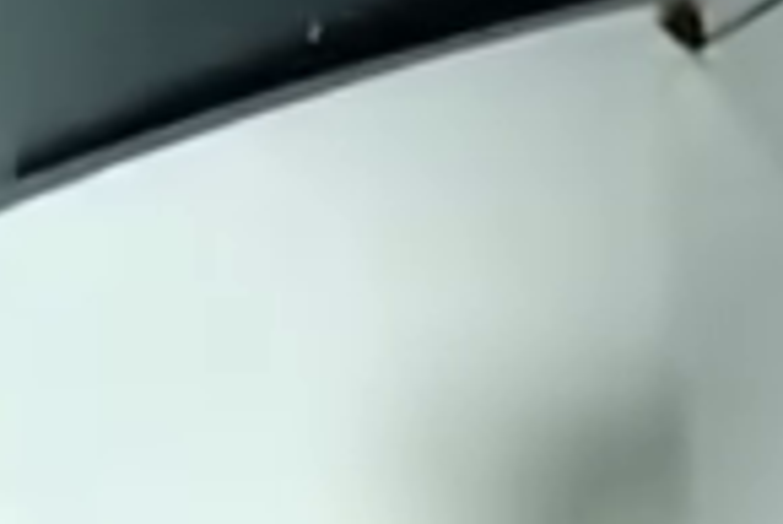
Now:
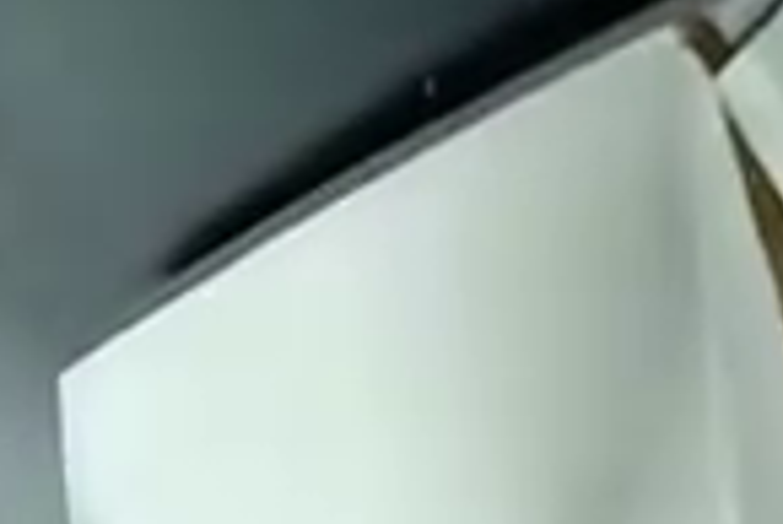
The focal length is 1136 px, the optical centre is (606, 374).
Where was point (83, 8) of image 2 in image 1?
out of view
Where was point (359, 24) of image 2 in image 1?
out of view
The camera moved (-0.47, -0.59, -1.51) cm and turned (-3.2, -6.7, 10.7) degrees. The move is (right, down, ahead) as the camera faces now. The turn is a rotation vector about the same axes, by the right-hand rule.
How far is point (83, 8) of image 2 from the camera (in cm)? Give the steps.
Same point in image 1: out of view, so can't triangulate
Depth by eye ≈ 20.2 cm
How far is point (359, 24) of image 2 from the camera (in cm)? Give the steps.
Same point in image 1: out of view, so can't triangulate
Depth by eye ≈ 17.4 cm
